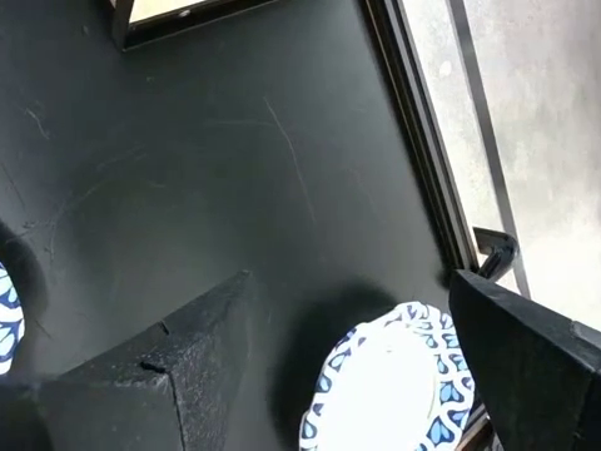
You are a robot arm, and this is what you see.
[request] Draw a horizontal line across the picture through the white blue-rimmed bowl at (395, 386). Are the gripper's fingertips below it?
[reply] No.
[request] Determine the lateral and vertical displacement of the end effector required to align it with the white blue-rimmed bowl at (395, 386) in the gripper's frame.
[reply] It's 57 millimetres to the right and 233 millimetres down in the gripper's frame.
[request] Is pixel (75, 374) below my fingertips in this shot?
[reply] Yes.
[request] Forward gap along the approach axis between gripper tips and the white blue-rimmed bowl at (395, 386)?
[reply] Around 220 millimetres forward.
